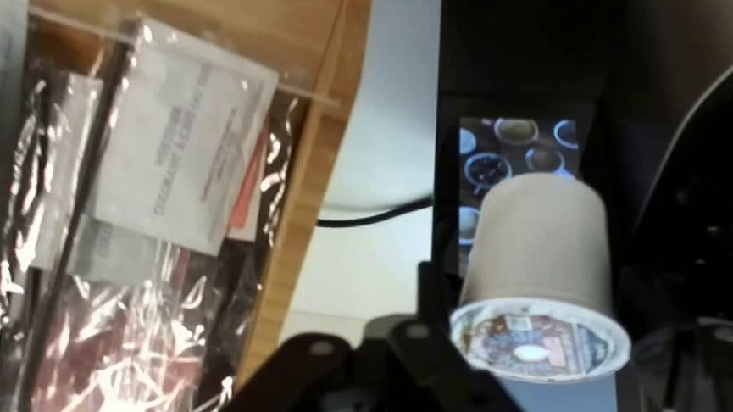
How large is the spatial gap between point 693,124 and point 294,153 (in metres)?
0.133

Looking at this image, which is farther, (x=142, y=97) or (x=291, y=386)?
(x=142, y=97)

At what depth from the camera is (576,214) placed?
163 mm

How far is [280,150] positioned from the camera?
0.216 metres

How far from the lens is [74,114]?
0.684ft

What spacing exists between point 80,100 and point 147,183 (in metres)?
0.034

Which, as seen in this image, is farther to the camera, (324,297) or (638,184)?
(324,297)

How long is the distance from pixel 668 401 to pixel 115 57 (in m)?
0.186

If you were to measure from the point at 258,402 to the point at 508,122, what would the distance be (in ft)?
0.747

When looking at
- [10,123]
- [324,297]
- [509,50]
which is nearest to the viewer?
[10,123]

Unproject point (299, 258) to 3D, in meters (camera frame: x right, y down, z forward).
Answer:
(-0.020, 0.016, 0.188)

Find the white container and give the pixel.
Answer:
(539, 242)

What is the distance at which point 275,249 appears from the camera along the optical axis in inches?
7.61

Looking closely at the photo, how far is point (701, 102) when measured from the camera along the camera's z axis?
19.0 cm

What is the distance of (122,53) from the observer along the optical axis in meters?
0.205

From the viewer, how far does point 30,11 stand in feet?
0.673

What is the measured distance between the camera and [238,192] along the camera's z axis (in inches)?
8.38

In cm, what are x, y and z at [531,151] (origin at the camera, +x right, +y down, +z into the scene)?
(7.7, -2.6, 28.7)
